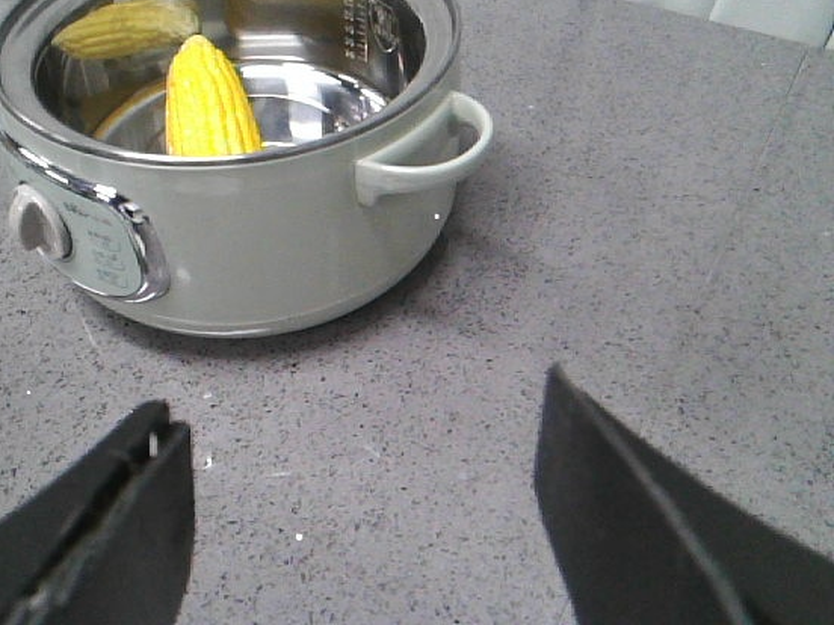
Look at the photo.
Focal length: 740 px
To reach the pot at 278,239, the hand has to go left.
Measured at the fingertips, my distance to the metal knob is 27.8 centimetres.
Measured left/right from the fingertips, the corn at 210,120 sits 7.6 centimetres to the left.
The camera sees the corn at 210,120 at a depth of 39.2 centimetres.
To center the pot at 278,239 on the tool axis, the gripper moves 3.5 centimetres to the left and 4.4 centimetres down.
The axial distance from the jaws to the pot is 21.6 centimetres.
